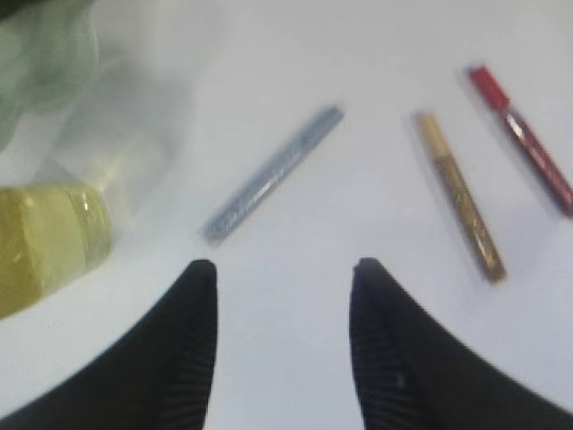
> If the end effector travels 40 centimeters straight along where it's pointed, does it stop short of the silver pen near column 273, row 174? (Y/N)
N
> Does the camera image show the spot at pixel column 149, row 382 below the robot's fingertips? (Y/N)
Y
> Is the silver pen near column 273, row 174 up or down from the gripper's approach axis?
down
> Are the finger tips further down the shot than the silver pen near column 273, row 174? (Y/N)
Y
